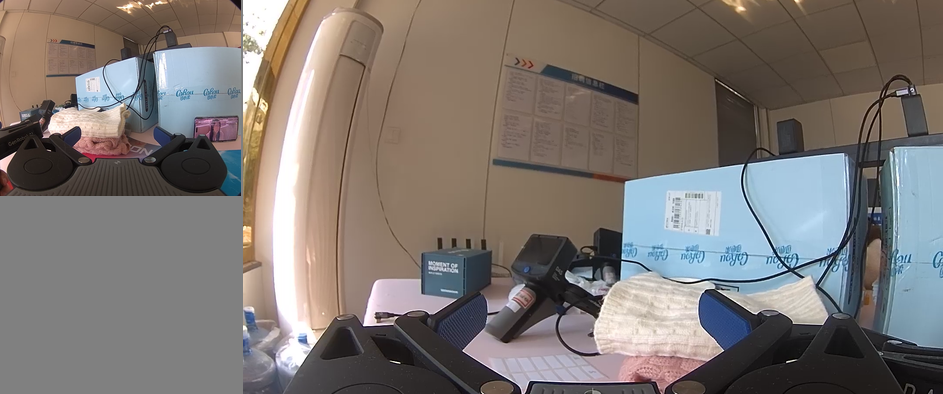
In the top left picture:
**Question:** What distance separates the spot at pixel <68, 73> from the camera? Report lengths in m. Just the number.
**Answer:** 2.061

**Question:** Distance of the folded cream knit sweater located at <91, 122> from the lens? Report lengths in m. Just the number.
**Answer:** 0.269

**Question:** Next: depth of the spot at pixel <93, 139> minus depth of the spot at pixel <30, 159>. Report lengths in m. Just the number.
**Answer:** 0.209

**Question:** Depth order question: does the folded pink knit sweater located at <105, 145> come after the spot at pixel <86, 34> going away from the camera? Reply YES or NO.
**Answer:** NO

**Question:** What depth does the camera see the spot at pixel <131, 107> at? Report lengths in m. Just the number.
**Answer:** 0.390

